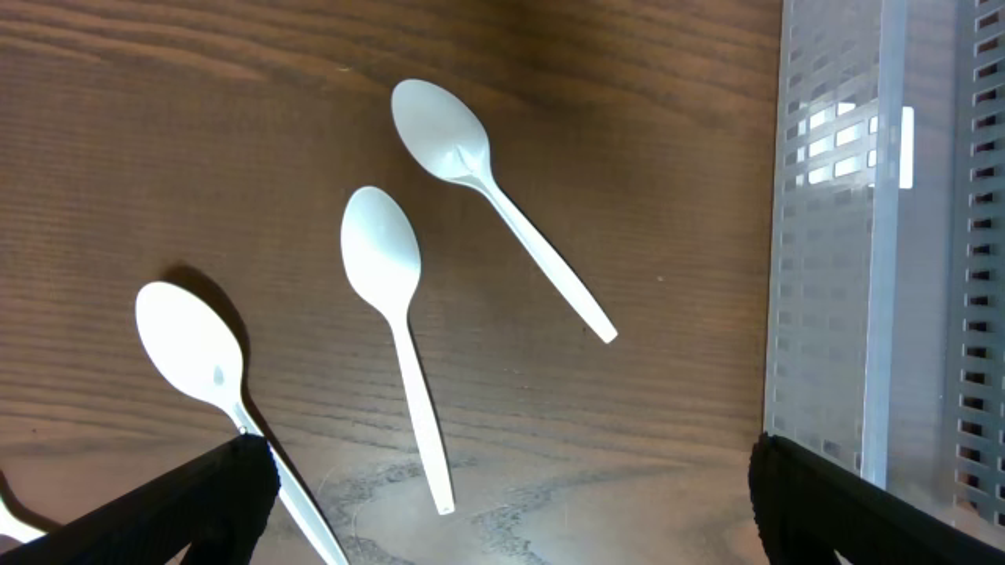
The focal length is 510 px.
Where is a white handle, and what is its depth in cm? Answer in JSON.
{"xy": [416, 393], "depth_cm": 25.7}
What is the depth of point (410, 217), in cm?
25.6
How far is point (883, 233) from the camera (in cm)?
20.9
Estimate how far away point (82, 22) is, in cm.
24.2
